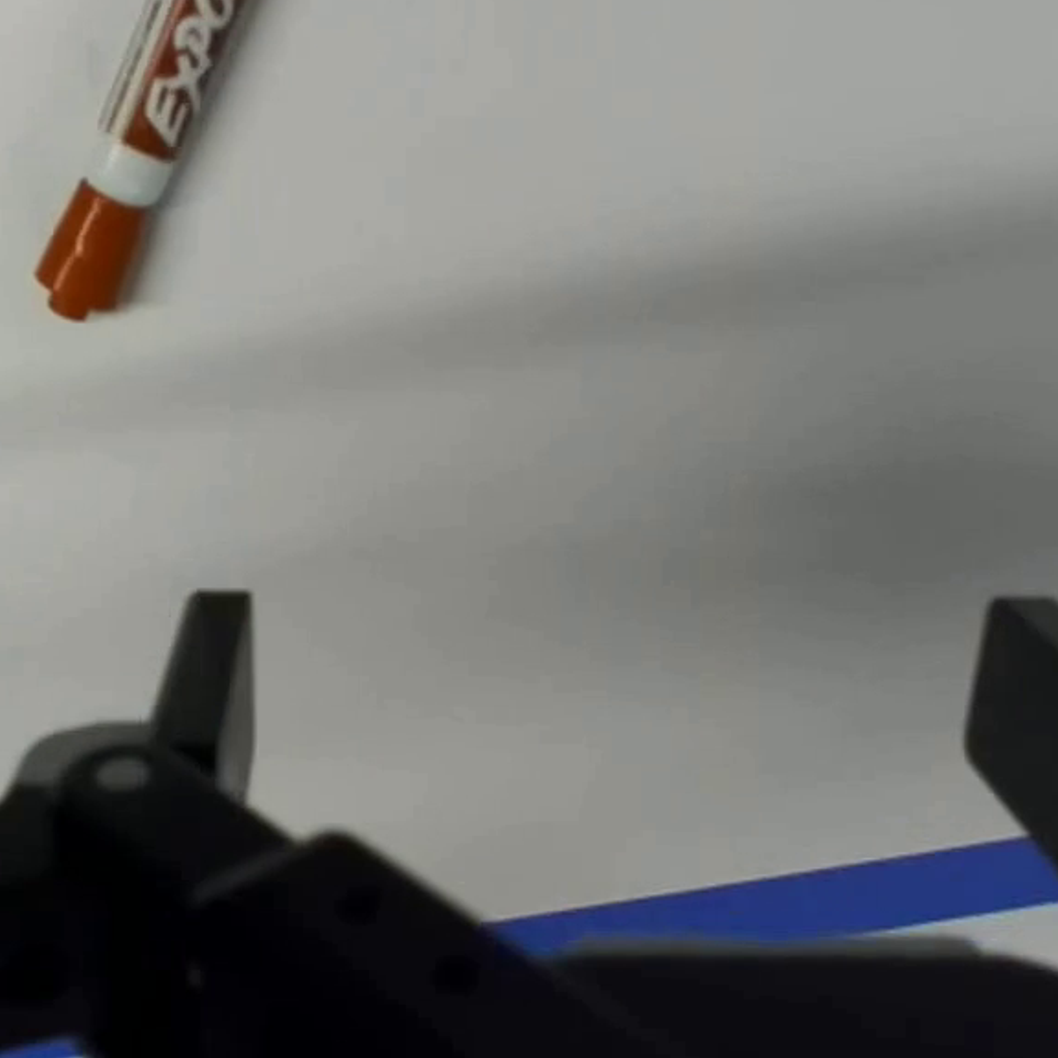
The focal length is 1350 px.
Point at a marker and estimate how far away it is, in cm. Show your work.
Pixel: (171, 72)
Edge pixels: (128, 41), (219, 81)
Apparent size = √((219 - 128)² + (81 - 41)²) = 99 px
Real size ≈ 1.9 cm
Distance = focal length · real size / apparent size = 1350 · 1.9 / 99 = 25.9 cm
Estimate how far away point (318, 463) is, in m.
0.309
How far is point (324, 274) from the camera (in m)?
0.293
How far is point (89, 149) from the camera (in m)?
0.281
